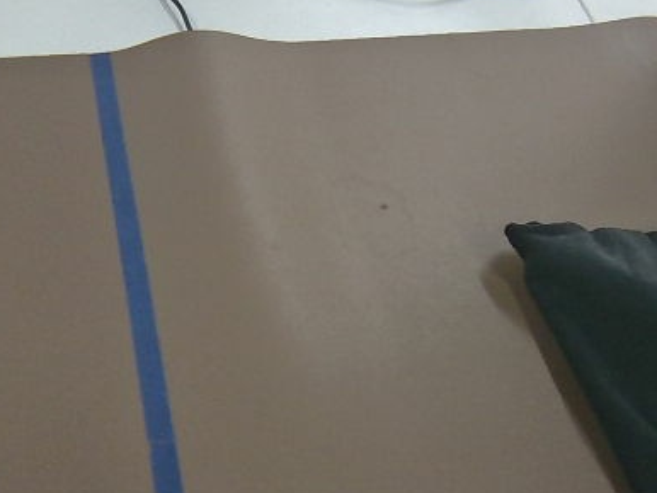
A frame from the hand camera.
From the camera, point (463, 92) is more distant than point (247, 223) by 72 millimetres.
From the camera, point (589, 213) is more distant than point (552, 487) by 87 millimetres.
The range from the camera to point (240, 334) is 341 millimetres.
The picture puts point (370, 260) at a depth of 372 millimetres.
Looking through the camera, point (249, 376) is about 330 millimetres away.
Between point (589, 213) and point (463, 92), the distance is 99 millimetres.
